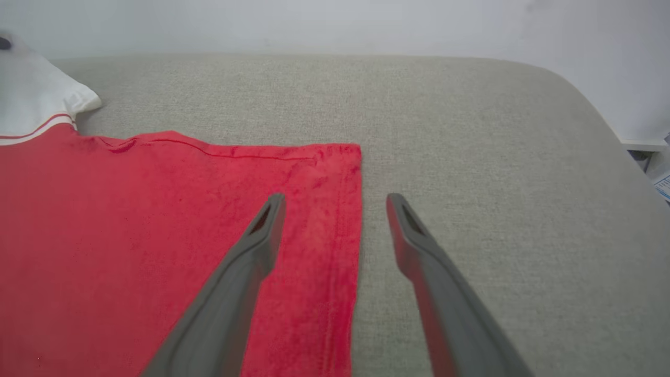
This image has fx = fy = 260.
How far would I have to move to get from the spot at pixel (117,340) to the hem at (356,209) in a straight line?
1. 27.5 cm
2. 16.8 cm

2. 16.8 cm

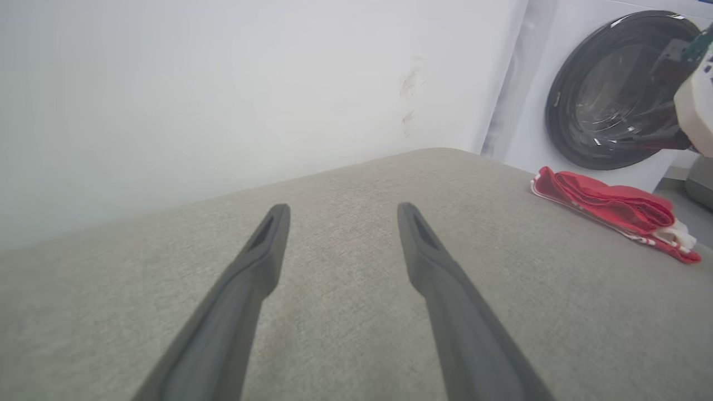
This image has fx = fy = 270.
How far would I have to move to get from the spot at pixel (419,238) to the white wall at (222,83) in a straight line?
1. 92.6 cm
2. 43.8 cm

2. 43.8 cm

